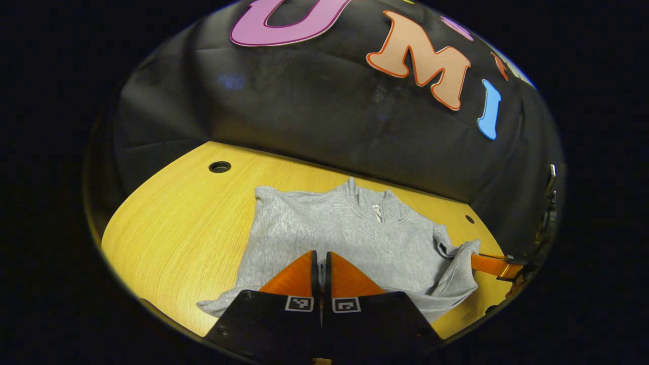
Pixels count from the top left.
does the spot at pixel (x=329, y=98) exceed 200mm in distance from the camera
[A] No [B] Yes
B
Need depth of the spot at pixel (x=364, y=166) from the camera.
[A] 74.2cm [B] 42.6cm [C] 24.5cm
B
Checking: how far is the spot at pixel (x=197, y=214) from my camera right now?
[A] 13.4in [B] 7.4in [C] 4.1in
B
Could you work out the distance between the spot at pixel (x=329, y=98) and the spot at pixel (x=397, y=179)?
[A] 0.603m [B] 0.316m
B
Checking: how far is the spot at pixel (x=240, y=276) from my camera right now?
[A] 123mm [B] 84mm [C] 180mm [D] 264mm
A
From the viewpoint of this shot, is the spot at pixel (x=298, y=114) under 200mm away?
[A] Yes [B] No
B
